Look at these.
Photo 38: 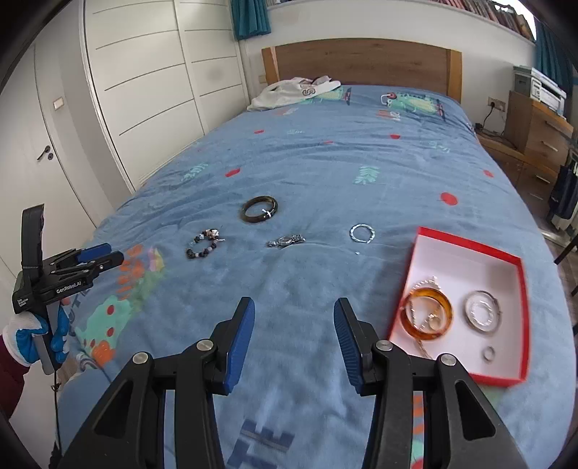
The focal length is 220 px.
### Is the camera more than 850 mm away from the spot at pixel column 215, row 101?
yes

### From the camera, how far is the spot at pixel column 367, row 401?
186 mm

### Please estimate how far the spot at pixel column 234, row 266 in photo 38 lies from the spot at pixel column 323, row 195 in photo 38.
225 mm

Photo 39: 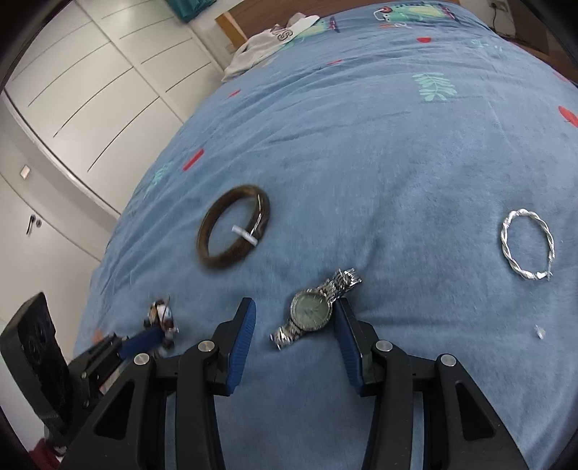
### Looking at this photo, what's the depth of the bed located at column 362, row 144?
151 mm

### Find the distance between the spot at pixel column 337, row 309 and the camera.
100 mm

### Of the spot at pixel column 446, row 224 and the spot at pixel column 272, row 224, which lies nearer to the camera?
the spot at pixel column 446, row 224

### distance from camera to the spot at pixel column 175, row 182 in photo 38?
630 mm

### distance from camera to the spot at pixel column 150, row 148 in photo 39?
951 mm

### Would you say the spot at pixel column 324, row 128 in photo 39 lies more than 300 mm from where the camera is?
no

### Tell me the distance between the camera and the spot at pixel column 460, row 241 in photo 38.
276 mm

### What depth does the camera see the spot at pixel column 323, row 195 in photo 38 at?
440 mm

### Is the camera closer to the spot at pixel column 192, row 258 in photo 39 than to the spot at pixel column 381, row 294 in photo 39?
no

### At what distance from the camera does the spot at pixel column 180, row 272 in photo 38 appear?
355 mm

